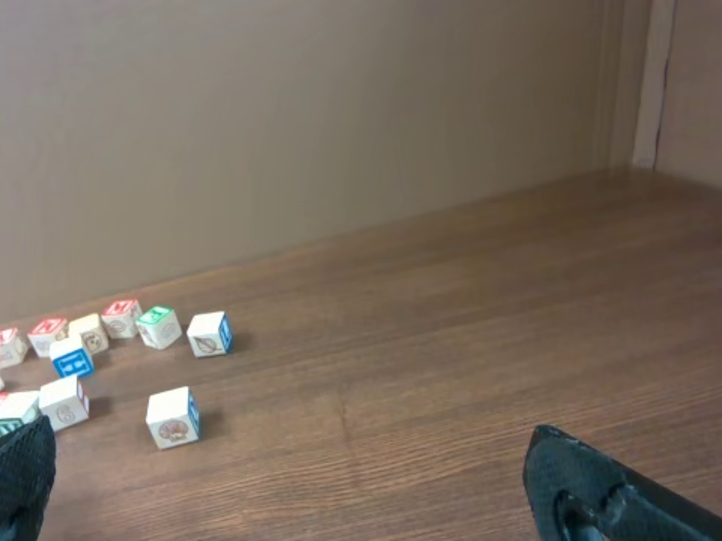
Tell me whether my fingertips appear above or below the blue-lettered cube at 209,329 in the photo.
Below.
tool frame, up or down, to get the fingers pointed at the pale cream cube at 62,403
Down.
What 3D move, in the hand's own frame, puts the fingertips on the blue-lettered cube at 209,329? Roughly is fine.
3 inches left; 6 inches down; 12 inches forward.
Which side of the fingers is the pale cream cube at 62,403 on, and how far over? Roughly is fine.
7 inches left.
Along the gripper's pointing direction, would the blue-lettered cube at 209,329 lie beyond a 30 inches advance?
No.
